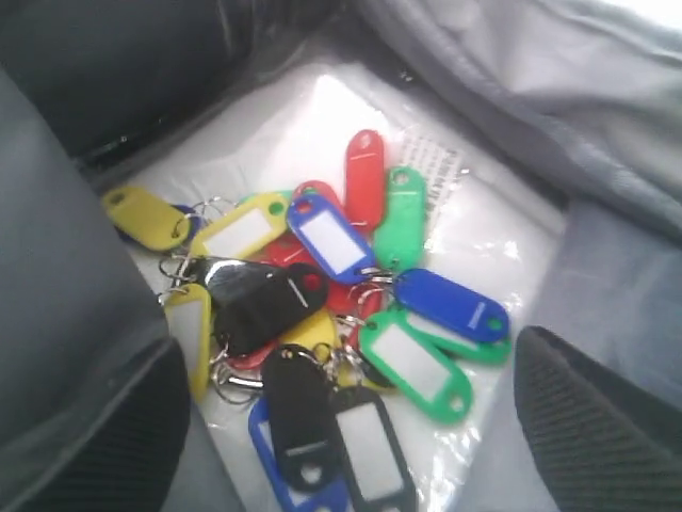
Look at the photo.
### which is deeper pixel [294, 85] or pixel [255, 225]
pixel [294, 85]

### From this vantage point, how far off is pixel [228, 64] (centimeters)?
24.3 cm

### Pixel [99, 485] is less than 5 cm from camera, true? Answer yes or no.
no

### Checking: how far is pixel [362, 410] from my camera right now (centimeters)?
17.3 cm

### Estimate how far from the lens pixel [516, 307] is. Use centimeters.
20.2 cm

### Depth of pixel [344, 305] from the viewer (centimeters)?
19.9 cm

